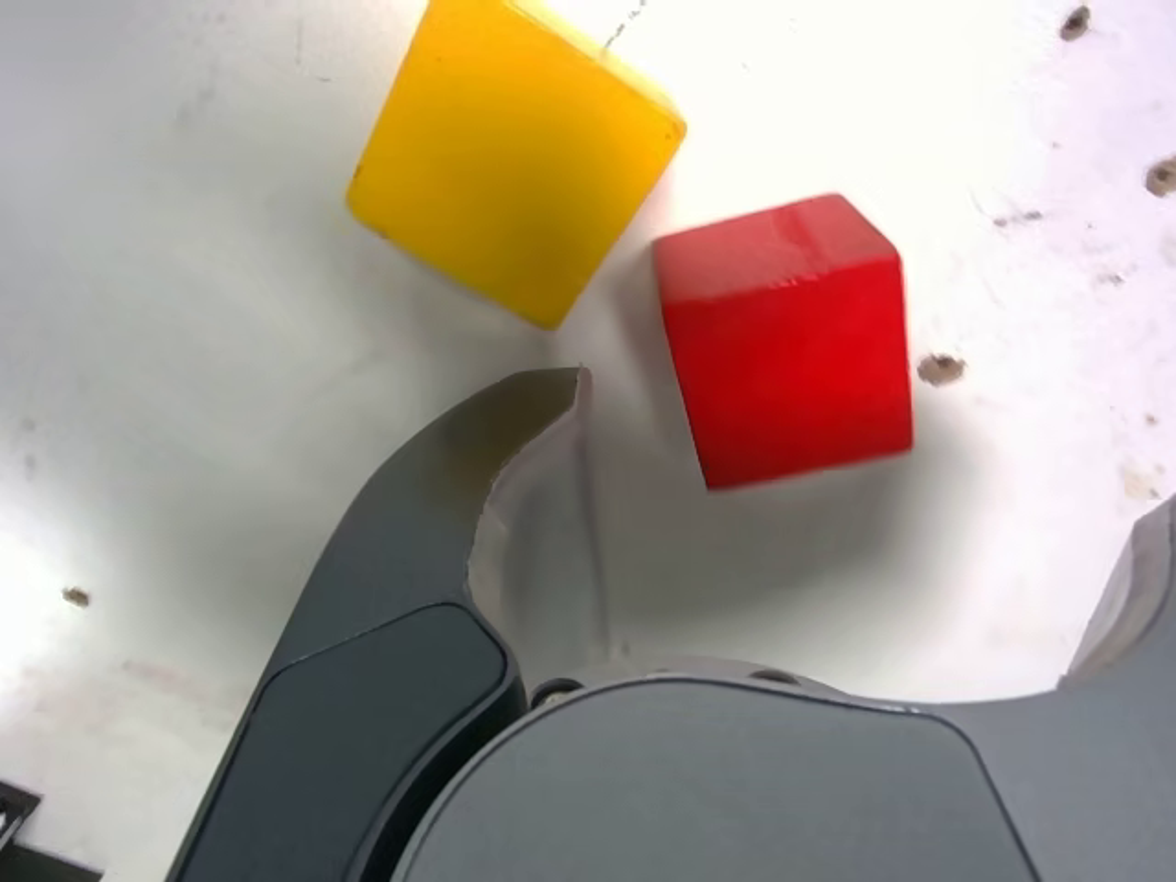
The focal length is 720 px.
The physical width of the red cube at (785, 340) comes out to 0.039 meters.
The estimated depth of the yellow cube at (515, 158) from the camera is 0.108 meters.
